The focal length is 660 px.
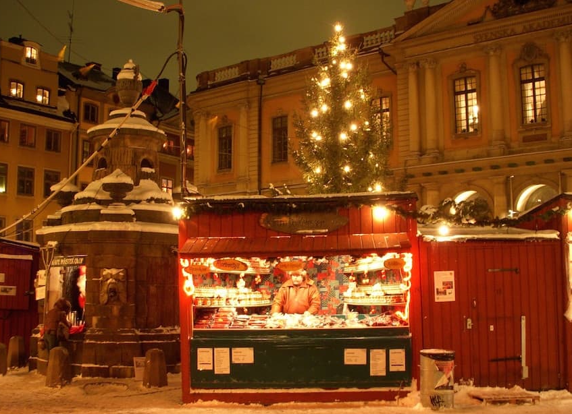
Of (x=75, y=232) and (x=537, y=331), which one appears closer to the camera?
(x=537, y=331)

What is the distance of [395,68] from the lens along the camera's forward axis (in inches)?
1164

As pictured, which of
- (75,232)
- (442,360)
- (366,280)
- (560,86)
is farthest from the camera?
(560,86)

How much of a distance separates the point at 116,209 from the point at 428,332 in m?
7.38

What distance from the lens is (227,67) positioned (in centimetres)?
3541

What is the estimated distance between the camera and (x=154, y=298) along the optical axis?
14670mm

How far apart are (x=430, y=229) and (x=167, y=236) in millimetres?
5917

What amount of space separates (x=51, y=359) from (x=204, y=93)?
79.6ft

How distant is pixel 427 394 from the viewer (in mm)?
10343

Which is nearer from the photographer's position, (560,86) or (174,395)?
(174,395)

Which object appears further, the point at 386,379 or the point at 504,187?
the point at 504,187

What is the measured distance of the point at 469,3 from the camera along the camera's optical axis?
27.1 metres

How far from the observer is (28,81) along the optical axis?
3825cm

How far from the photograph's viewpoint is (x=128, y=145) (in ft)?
53.3

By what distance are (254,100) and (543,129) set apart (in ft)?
47.1

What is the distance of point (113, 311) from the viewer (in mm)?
14193

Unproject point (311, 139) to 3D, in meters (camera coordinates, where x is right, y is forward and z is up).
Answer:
(0.86, 22.11, 2.26)

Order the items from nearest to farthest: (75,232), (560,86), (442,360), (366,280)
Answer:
(442,360), (366,280), (75,232), (560,86)

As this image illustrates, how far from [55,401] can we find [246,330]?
369 centimetres

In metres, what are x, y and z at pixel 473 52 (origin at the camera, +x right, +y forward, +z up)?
(7.76, 27.45, 6.43)

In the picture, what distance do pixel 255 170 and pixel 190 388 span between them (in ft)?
74.7

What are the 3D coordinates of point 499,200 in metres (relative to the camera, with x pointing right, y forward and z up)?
(8.41, 26.05, 0.25)

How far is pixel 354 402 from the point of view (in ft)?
35.8
